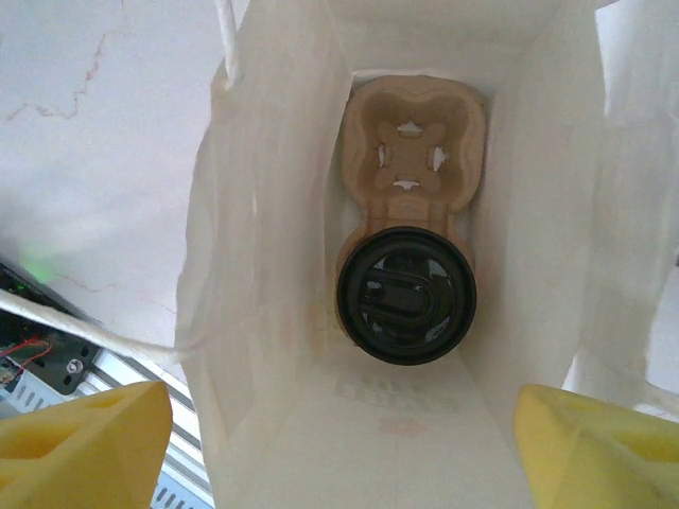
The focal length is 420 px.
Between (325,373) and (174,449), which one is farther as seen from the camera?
(174,449)

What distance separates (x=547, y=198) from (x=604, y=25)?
7.3 centimetres

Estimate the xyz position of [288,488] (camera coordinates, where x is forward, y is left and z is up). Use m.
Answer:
(0.153, 0.018, -0.086)

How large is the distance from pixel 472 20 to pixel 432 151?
14.0cm

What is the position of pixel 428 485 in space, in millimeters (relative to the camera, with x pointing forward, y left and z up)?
(163, -36, -91)

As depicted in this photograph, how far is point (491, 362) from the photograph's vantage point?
0.248 meters

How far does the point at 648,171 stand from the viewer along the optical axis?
0.376 ft

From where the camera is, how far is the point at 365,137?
1.056 feet

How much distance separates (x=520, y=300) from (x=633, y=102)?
111mm

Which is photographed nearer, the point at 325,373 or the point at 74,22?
the point at 325,373

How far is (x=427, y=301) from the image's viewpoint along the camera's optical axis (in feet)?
0.843

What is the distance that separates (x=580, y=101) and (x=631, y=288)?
85 mm

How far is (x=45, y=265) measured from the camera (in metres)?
0.403

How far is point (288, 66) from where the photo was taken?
17.4 centimetres

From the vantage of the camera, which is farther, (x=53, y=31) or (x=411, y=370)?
(x=53, y=31)

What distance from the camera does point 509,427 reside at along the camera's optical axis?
202 mm

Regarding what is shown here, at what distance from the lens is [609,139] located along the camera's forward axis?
139 millimetres

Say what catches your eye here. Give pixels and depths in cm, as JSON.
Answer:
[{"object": "pulp carrier", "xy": [413, 138], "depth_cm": 35.4}, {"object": "takeout coffee", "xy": [406, 295], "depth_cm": 25.6}, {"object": "paper bag", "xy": [265, 211], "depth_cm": 17.4}]
